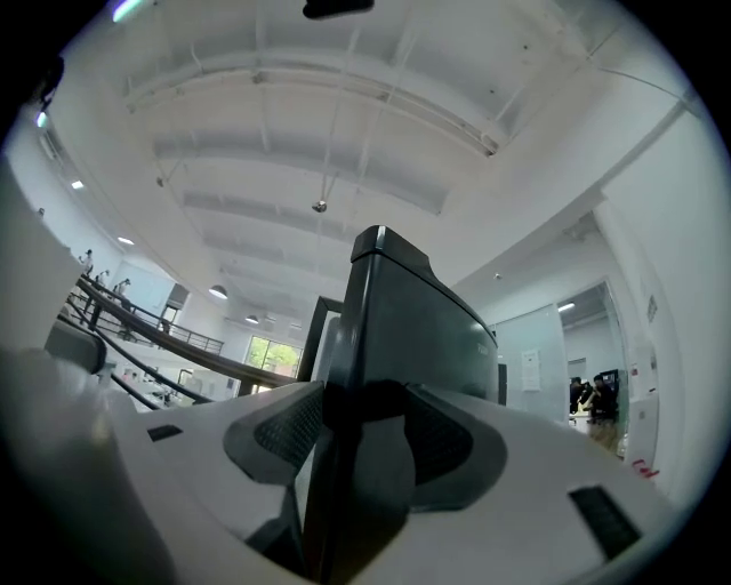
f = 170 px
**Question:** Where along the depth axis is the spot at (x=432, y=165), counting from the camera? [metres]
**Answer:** The spot at (x=432, y=165) appears at a camera distance of 1.98 m.

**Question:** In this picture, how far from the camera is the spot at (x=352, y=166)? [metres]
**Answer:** Measured from the camera, the spot at (x=352, y=166) is 2.20 m away.

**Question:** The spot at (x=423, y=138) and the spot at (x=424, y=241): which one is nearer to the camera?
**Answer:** Between the spot at (x=423, y=138) and the spot at (x=424, y=241), the one closer to the camera is the spot at (x=423, y=138).

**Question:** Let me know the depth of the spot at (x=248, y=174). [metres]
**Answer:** The z-distance from the camera to the spot at (x=248, y=174) is 2.35 m.

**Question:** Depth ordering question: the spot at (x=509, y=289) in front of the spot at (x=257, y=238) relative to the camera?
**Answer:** Yes

